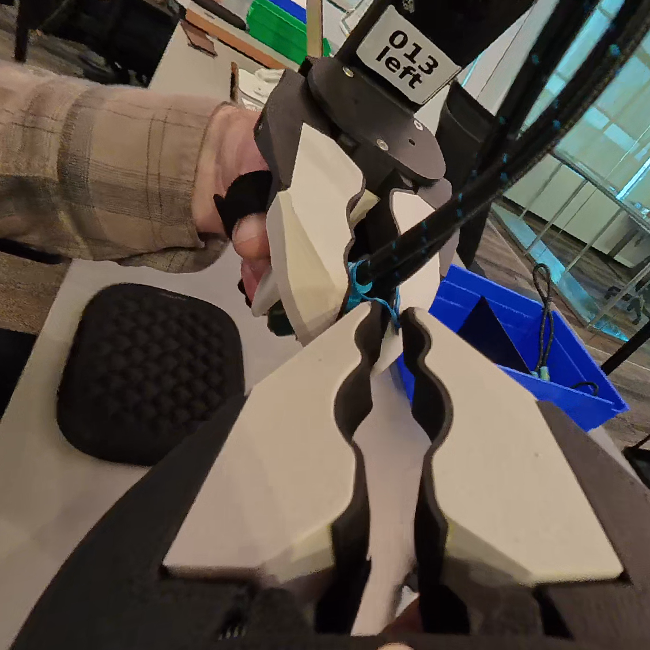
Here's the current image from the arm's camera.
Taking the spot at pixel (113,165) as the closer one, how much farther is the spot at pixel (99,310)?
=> The extra depth of the spot at pixel (99,310) over the spot at pixel (113,165) is 12.1 cm.
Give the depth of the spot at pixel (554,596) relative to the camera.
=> The camera sees the spot at pixel (554,596) at a depth of 5.5 cm.
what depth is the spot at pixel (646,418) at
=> The z-distance from the camera to the spot at pixel (646,418) is 275.8 cm.
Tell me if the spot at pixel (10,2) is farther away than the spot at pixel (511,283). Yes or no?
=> no
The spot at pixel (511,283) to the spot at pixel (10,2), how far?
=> The vector from the spot at pixel (511,283) to the spot at pixel (10,2) has a length of 311.5 cm.
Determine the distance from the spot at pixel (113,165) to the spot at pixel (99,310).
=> A straight line from the spot at pixel (113,165) to the spot at pixel (99,310) would be 15.6 cm long.
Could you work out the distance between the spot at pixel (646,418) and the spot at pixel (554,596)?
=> Going straight from the spot at pixel (646,418) to the spot at pixel (554,596) covers 349.0 cm.
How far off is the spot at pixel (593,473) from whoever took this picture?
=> The spot at pixel (593,473) sits 7.1 cm from the camera.
